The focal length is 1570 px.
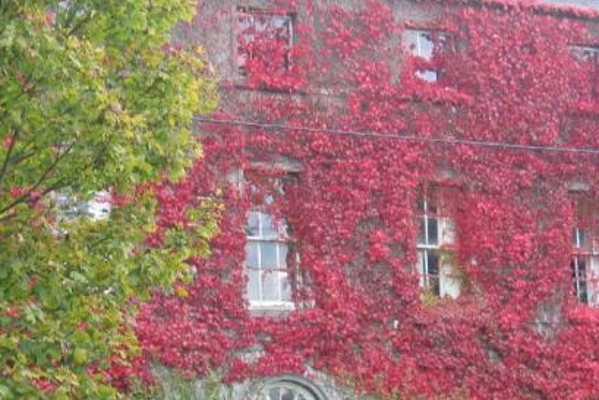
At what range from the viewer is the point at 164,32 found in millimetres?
13743

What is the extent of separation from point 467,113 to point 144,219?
13695 mm

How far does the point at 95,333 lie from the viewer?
493 inches

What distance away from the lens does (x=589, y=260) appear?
27092mm

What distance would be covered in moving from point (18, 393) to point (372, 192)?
13875mm

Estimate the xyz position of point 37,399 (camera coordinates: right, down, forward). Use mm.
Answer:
(-1967, 1495, 11652)

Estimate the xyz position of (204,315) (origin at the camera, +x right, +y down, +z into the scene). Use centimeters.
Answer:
(-142, 172, 2330)

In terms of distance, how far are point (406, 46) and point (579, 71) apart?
3.36 meters

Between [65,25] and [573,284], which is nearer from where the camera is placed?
[65,25]

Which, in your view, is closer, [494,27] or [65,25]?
[65,25]

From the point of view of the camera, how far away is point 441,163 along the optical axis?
25668 millimetres

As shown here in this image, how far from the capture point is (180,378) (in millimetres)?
22778

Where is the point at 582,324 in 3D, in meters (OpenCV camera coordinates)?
(4.69, 2.07, 26.27)

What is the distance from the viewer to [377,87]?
25.3 m

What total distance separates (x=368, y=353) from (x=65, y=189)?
1169cm

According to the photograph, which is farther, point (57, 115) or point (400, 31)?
point (400, 31)

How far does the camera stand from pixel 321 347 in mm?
24044

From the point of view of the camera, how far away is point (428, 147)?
83.8ft

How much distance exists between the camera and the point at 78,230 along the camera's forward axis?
12.8 meters

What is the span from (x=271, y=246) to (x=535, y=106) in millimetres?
5469

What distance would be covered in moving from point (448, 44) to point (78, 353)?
1537 centimetres
